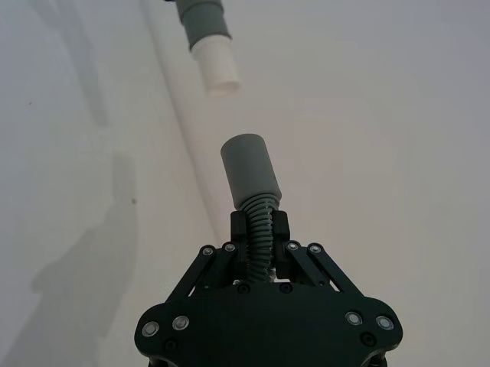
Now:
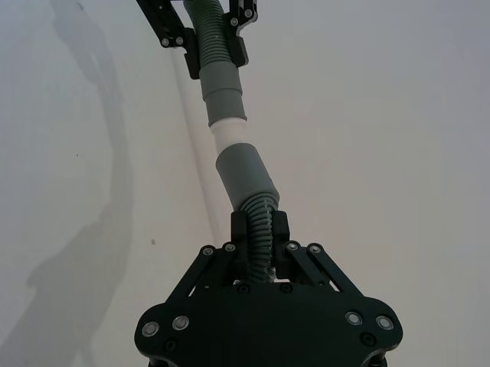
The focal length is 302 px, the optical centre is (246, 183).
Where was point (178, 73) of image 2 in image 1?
[146, 22]
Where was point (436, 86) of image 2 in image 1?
[426, 23]
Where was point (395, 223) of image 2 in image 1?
[386, 171]
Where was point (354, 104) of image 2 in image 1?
[339, 48]
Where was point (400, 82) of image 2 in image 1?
[388, 21]
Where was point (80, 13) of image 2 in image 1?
out of view
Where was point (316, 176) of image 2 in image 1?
[303, 127]
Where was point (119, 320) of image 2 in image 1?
[97, 281]
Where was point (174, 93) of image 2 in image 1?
[142, 43]
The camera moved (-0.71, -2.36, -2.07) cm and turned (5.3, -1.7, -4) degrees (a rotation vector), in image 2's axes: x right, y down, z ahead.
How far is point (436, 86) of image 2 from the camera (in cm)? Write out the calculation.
In image 1: (426, 23)
Lens distortion: small
With the camera's turn undone = (426, 23) rotated by (-5.3, 1.7, 4) degrees = (440, 67)
Parallax in y = 67 - 86 = -19 px
Pixels from centre = 67 - 183 = -116 px
Depth = (focal length * move down - pixels from centre * move ahead) / parallax = (302 * (-2.36) - (-116) * (-2.07)) / (-19) = (-712.72 - 240.12) / (-19) = -952.84 / (-19) = 50.1 cm
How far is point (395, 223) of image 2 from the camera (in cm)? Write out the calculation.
In image 1: (386, 171)
Lens distortion: small
With the camera's turn undone = (386, 171) rotated by (-5.3, 1.7, 4) degrees = (397, 209)
Parallax in y = 209 - 223 = -14 px
Pixels from centre = 209 - 183 = 26 px
Depth = (focal length * move down - pixels from centre * move ahead) / parallax = (302 * (-2.36) - 26 * (-2.07)) / (-14) = (-712.72 - (-53.82)) / (-14) = -658.9 / (-14) = 47.1 cm
